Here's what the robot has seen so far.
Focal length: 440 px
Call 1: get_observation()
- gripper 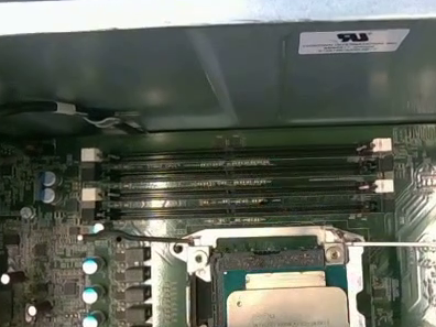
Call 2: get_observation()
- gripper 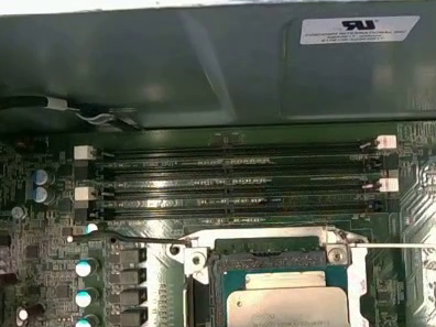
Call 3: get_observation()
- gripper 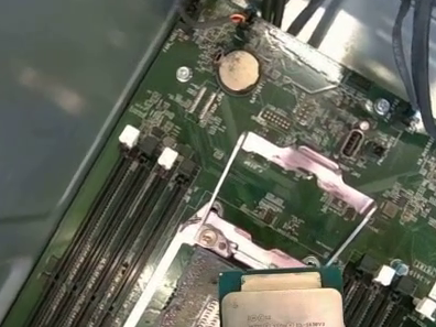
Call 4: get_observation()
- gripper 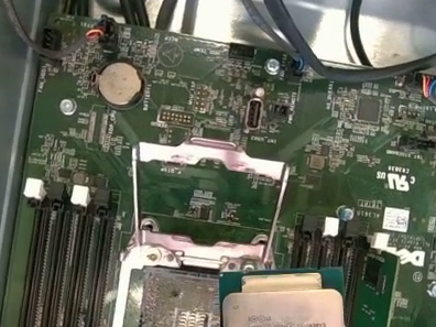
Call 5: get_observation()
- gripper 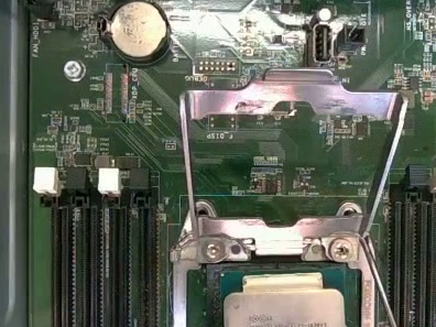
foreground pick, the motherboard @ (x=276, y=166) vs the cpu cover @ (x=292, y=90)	The cpu cover
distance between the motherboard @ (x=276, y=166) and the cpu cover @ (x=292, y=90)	5.0 centimeters
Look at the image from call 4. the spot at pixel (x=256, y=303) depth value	15.3 centimeters
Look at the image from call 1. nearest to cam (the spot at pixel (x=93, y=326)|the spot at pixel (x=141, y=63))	The spot at pixel (x=141, y=63)
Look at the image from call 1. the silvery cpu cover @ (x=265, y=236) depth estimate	22.9 centimeters
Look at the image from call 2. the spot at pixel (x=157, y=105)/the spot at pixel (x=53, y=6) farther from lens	The spot at pixel (x=157, y=105)
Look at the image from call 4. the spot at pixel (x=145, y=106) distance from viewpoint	21.9 centimeters
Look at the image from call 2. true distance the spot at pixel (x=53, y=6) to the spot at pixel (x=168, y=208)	15.3 centimeters
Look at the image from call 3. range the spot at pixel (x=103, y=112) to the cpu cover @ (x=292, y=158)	9.3 centimeters
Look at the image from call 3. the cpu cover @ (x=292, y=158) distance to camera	21.7 centimeters
